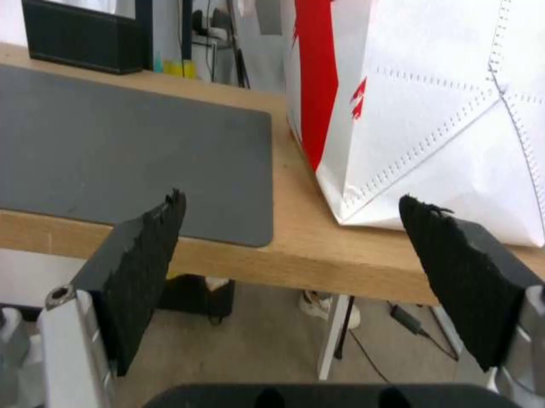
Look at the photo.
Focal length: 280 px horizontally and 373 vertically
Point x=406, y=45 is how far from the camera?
That's 19.8 cm.
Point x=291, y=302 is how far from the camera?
That's 134.3 cm.
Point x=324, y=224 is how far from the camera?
That's 23.1 cm.
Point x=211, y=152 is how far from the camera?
That's 32.6 cm.
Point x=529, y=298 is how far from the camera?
That's 7.3 cm.
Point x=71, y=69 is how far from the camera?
That's 60.7 cm.
